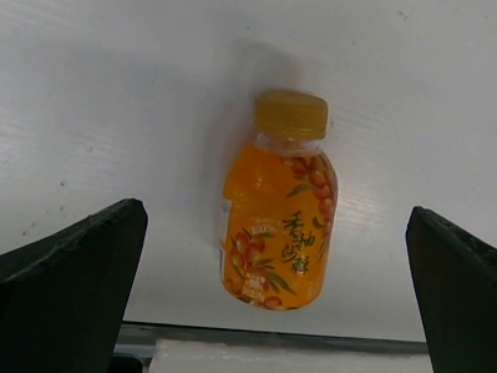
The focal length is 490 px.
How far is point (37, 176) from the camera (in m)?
0.260
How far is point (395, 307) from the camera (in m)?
0.390
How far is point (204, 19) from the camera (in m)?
0.255
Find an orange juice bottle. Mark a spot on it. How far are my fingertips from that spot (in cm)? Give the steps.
Where the fingertips would meet: pixel (274, 211), depth ≈ 14.9 cm
Orange juice bottle: pixel (282, 188), depth ≈ 25.4 cm
Forward = object depth − fingertip depth = 25.4 − 14.9 = 10.5 cm
Right of the fingertips ≈ 0.0 cm
Down from the fingertips ≈ 0.0 cm
Straight-line distance = √(forward² + right² + down²) = √(10.5² + 0.0² + 0.0²) = 10.5 cm
